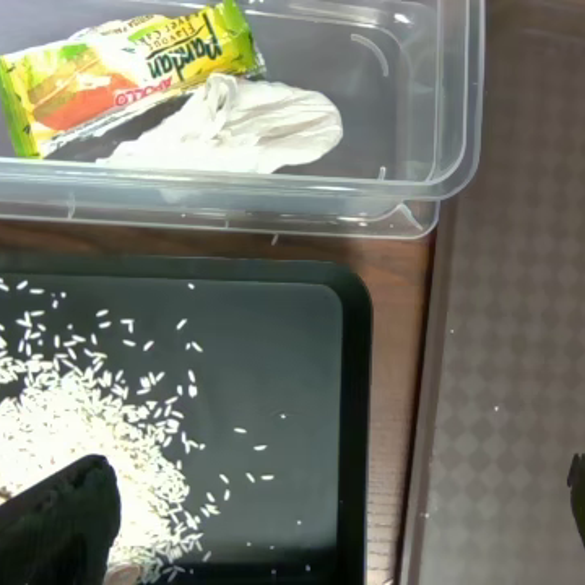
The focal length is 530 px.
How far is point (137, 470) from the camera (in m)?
0.286
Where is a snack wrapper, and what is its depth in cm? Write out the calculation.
Location: (78, 83)
Edge pixels: (4, 111), (251, 36)
Apparent span = sqrt((251 - 4)^2 + (111 - 36)^2) = 258 px
True span ≈ 13.3 cm
Depth = focal length * true span / apparent span = 530 * 13.3 / 258 = 27.3 cm
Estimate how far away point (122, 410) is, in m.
0.286
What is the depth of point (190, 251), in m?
0.295
